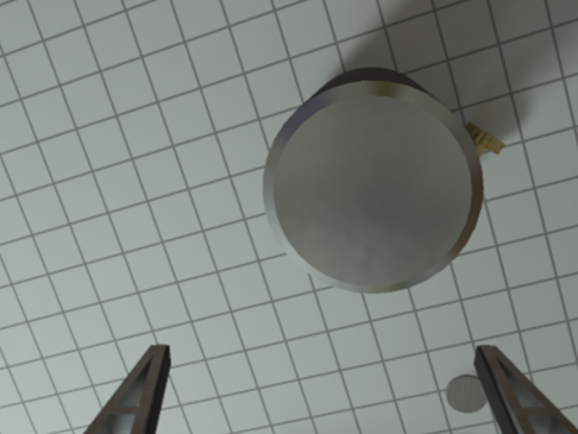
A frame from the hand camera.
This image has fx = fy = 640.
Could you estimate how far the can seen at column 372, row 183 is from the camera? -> about 0.188 m
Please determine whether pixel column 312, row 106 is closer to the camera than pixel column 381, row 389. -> yes
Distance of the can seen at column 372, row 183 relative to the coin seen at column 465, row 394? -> about 0.188 m
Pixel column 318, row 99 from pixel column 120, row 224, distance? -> about 0.180 m
